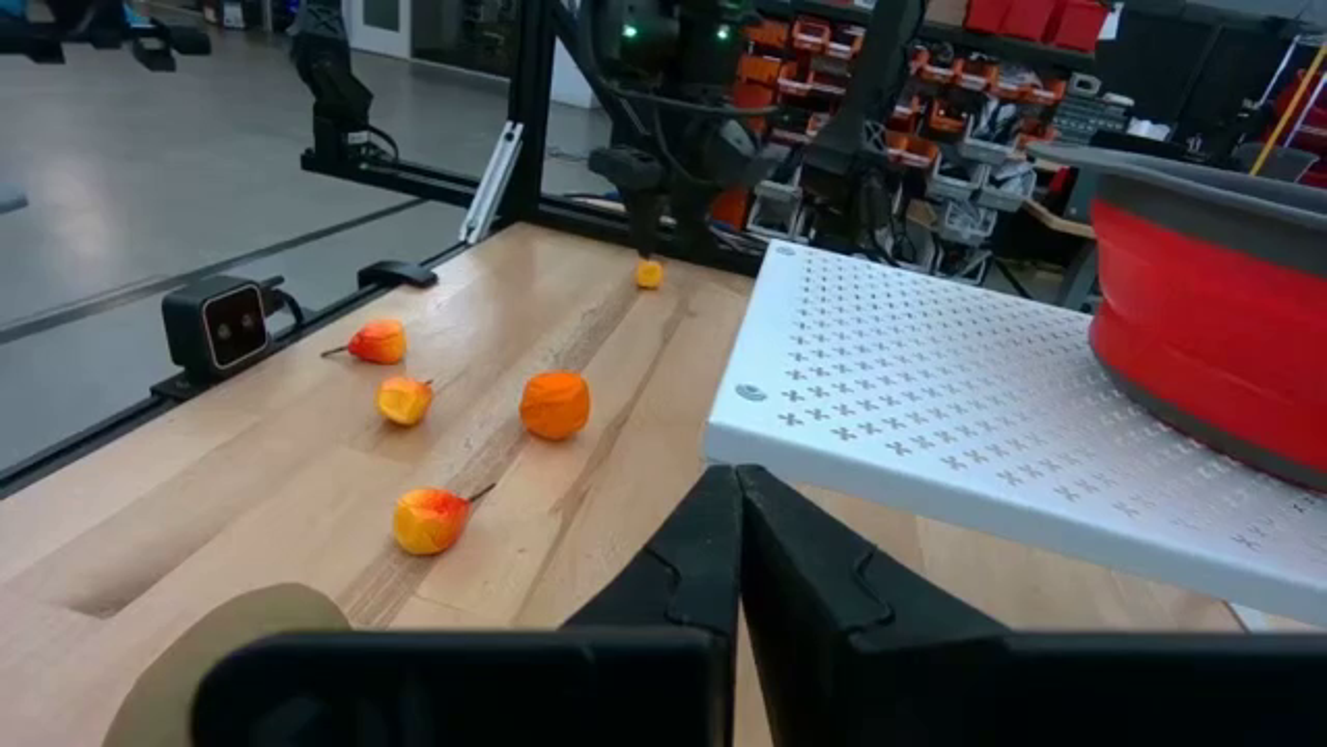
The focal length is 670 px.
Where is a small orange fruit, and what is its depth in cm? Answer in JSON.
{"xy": [554, 401], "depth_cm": 39.1}
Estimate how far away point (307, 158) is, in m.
0.820
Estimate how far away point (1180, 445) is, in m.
0.232
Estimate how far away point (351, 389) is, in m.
0.416
